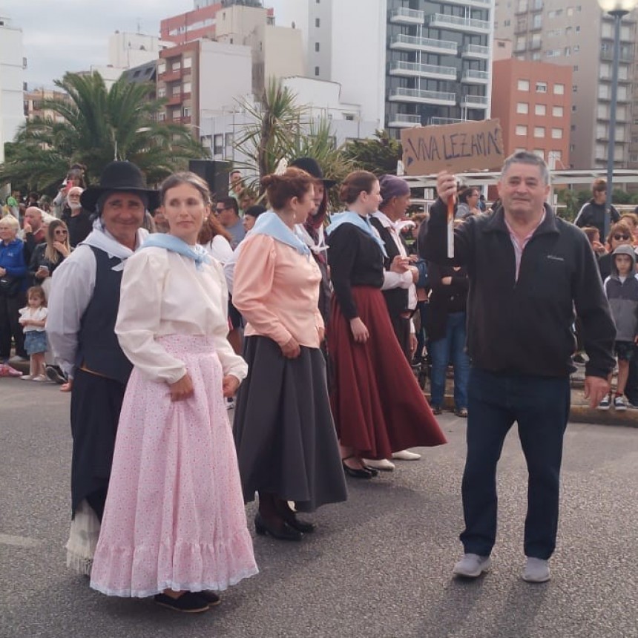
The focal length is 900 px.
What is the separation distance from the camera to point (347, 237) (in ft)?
21.0

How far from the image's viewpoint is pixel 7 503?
235 inches

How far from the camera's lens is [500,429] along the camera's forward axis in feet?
15.2

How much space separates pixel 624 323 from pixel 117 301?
5998 mm

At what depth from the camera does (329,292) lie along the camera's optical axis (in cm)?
625

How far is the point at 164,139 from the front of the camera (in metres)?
36.2

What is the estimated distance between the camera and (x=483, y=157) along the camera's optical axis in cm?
539

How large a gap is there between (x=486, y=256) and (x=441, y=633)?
1.81 meters

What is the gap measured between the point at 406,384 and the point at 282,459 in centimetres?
150

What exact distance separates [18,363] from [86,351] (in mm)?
8511

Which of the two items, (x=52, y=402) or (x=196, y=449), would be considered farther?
(x=52, y=402)

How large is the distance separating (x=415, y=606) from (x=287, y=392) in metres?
1.50

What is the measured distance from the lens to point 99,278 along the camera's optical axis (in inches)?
176

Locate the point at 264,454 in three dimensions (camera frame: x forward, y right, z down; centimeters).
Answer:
(528, -32, 79)

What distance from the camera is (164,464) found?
4.08 m

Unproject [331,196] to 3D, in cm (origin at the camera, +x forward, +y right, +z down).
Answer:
(1291, 17, -175)

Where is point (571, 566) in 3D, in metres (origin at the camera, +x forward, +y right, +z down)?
(4.80, 1.34, 1.31)

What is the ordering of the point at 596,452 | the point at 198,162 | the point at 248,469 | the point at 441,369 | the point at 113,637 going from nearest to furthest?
the point at 113,637
the point at 248,469
the point at 596,452
the point at 441,369
the point at 198,162

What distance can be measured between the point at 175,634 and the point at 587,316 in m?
2.47

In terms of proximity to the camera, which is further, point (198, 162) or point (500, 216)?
point (198, 162)

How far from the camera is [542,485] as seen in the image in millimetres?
4566

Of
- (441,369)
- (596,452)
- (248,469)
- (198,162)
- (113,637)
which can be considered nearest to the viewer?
(113,637)

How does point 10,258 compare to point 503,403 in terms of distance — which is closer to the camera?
point 503,403
